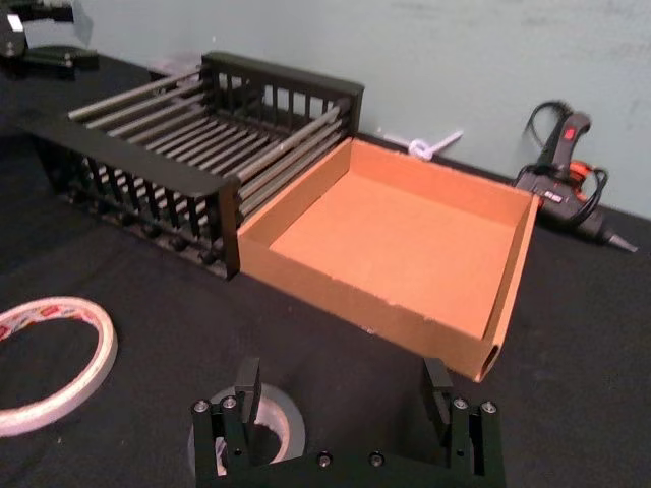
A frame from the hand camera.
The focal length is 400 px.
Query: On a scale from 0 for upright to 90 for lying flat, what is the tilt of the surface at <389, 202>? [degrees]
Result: Approx. 90 degrees.
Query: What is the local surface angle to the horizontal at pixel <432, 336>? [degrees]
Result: Approx. 89 degrees.
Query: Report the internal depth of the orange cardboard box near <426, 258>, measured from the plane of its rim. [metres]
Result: Approx. 0.04 m.
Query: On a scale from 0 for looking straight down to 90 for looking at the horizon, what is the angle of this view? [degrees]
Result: Approx. 50 degrees.
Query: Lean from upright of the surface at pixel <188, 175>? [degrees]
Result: Approx. 89 degrees.
